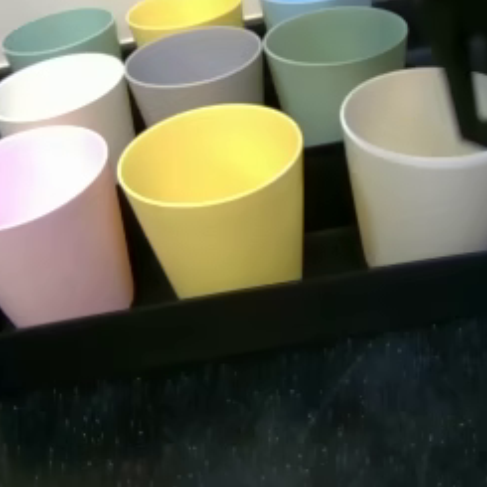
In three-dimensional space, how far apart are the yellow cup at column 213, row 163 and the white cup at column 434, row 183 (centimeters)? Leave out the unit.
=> 10
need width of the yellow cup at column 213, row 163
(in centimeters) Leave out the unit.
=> 7
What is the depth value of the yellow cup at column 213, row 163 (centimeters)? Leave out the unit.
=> 29
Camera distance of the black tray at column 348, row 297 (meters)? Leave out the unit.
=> 0.26
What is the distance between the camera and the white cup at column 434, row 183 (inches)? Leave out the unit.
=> 9
